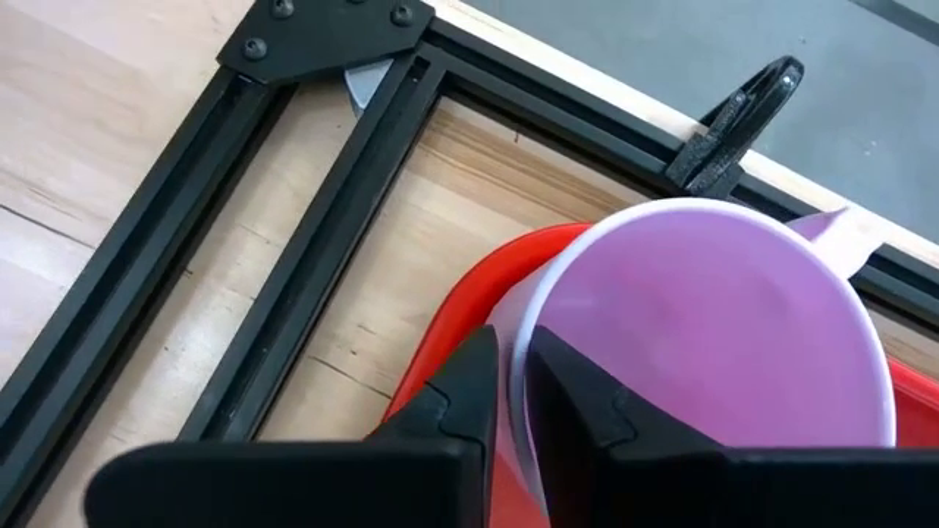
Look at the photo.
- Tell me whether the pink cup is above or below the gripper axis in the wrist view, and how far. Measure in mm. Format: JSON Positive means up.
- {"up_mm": 2}
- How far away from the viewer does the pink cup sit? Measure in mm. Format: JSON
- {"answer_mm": 136}
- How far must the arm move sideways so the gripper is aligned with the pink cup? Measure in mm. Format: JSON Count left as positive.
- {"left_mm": -54}
